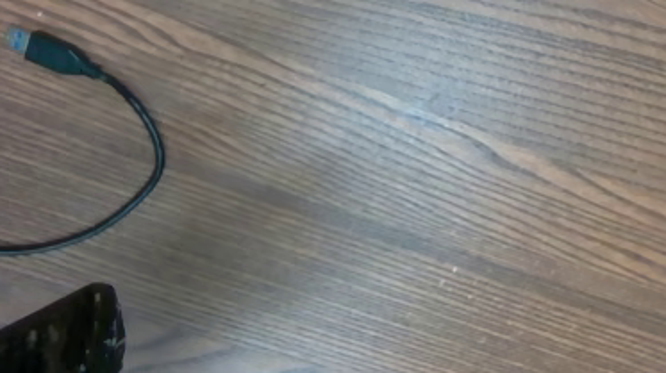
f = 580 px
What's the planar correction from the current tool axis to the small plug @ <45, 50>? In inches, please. Left 7.4 in, then down 1.1 in
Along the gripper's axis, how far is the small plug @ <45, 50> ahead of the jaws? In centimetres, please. Roughly 21.1 cm
